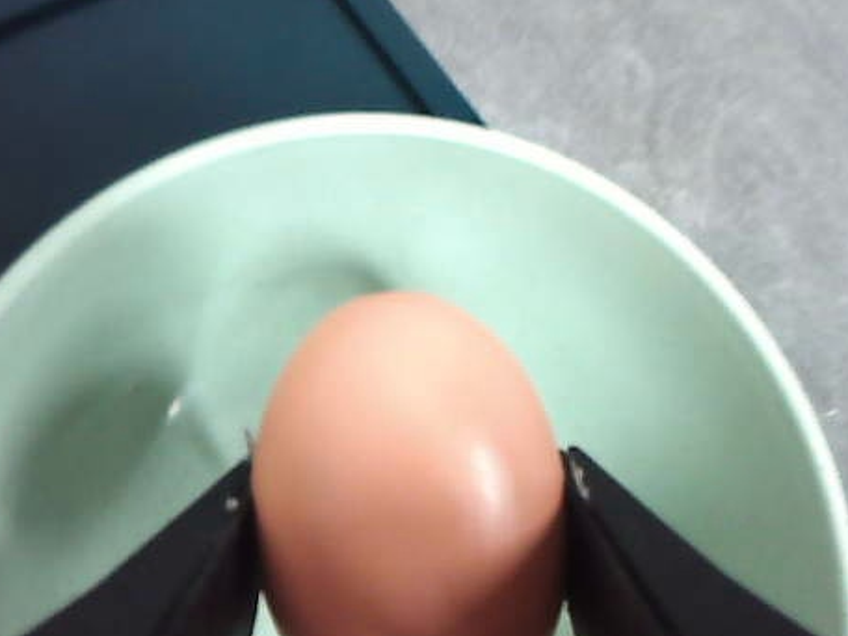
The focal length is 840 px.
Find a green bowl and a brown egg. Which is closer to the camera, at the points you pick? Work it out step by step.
Green bowl: pixel (101, 387), depth ≈ 14.4 cm
Brown egg: pixel (406, 463), depth ≈ 9.7 cm
Compare the depths: 9.7 < 14.4
Closer: brown egg
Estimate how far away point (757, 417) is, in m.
0.139
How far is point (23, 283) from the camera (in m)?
0.122
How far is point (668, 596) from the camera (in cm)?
8.6
